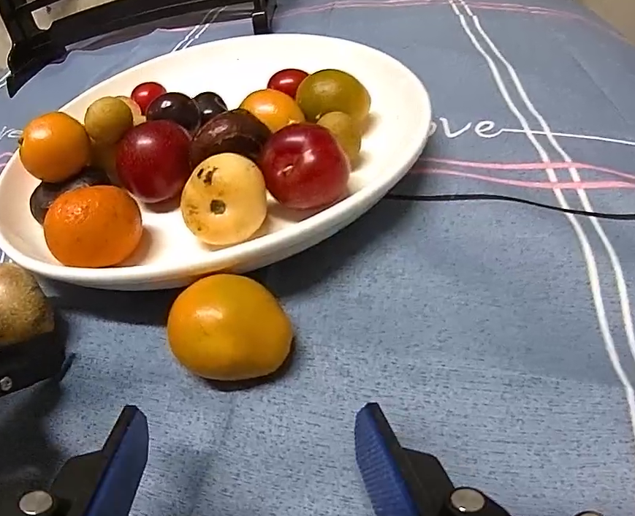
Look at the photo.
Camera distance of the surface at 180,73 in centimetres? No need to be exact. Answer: 32
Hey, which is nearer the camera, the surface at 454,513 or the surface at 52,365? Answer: surface at 454,513
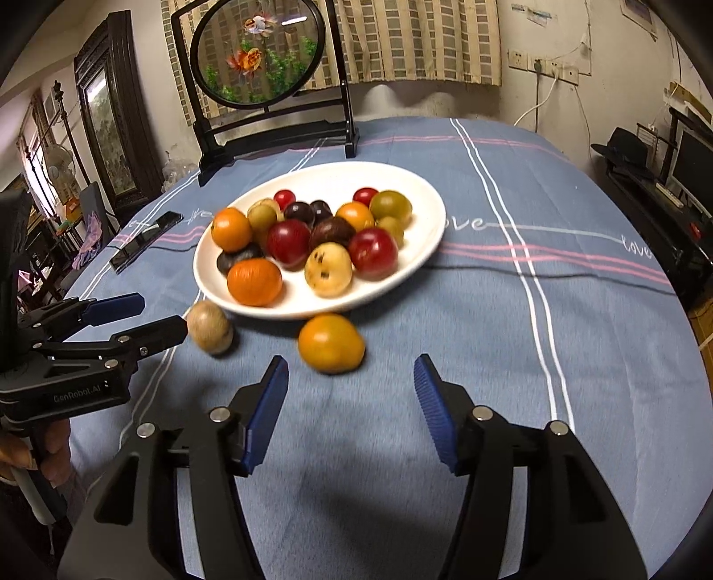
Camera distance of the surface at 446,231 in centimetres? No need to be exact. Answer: 26
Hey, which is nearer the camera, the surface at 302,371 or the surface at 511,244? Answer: surface at 302,371
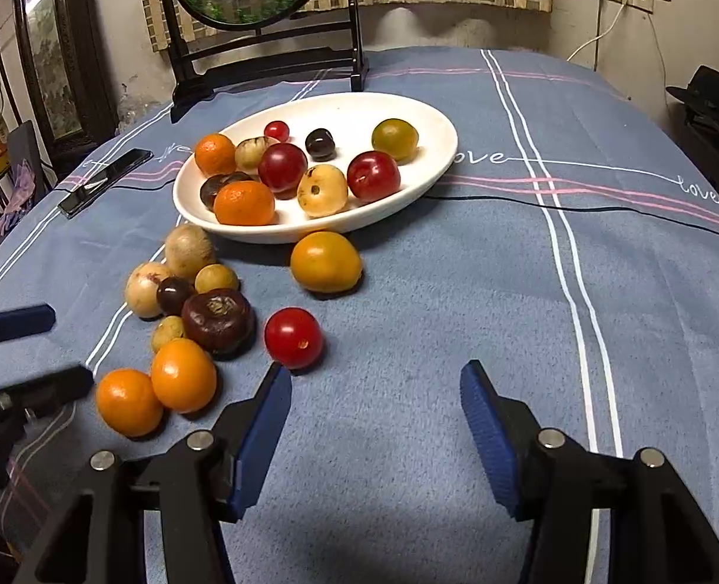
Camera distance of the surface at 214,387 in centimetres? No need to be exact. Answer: 17
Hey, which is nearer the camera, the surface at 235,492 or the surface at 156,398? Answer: surface at 235,492
